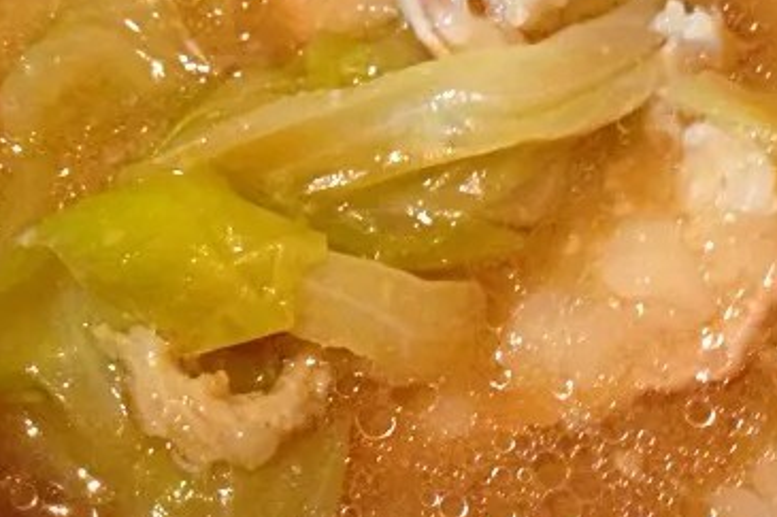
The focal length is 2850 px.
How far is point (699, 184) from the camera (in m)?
0.203
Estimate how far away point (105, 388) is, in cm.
19.6
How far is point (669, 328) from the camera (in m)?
0.201
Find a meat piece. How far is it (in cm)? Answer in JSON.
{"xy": [678, 277], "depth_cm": 20.1}
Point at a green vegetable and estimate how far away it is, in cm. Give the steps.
Position in the image: (426, 113)
Endpoints: (145, 173), (656, 62)
Span in pixels = √((656 - 145)² + (173 - 62)²) = 523 px
Real span ≈ 3.7 cm
Depth = focal length × real span / span in pixels = 2850 × 3.7 / 523 = 20.2 cm
